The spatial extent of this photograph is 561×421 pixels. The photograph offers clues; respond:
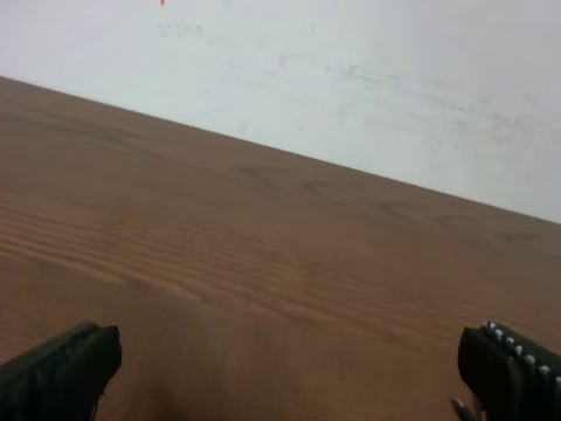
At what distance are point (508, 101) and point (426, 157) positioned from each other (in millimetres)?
143

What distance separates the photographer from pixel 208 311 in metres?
0.31

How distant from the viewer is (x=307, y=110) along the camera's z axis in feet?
1.90

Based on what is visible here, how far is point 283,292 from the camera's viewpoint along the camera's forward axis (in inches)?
13.59

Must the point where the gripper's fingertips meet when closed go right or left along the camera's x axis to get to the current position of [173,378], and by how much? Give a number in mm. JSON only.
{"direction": "left", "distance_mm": 73}

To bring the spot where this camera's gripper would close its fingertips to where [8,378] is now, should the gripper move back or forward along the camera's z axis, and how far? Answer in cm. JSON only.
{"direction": "back", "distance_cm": 2.9}

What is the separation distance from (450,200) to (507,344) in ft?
1.93

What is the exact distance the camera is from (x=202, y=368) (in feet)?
0.87

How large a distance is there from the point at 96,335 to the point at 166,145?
0.47m

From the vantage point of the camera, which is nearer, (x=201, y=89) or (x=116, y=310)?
(x=116, y=310)

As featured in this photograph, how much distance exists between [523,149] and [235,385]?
578 millimetres

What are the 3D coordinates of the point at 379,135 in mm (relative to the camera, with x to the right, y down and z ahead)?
(156, -119, 593)

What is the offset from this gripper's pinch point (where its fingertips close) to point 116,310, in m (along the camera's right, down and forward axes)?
(-0.125, 0.041, 0.192)

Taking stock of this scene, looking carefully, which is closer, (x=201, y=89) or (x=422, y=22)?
(x=422, y=22)

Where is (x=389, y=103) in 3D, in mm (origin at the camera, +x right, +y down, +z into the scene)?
(165, -162, 568)

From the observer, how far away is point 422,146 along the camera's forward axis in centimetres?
59.9

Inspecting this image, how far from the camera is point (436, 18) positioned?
0.51 meters

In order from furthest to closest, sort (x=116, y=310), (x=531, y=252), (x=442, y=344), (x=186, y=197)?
(x=531, y=252), (x=186, y=197), (x=442, y=344), (x=116, y=310)

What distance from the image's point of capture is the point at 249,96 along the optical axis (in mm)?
575

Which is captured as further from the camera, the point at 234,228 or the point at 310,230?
the point at 310,230

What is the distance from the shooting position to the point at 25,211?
0.35 metres

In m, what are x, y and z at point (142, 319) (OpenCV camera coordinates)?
(-0.103, 0.081, 0.286)

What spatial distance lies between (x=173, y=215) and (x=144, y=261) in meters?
0.08

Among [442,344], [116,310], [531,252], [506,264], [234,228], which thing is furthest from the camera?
[531,252]

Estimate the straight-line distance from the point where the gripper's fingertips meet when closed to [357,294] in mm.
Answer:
286

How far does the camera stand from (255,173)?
20.66 inches

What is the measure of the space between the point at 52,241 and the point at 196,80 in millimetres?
333
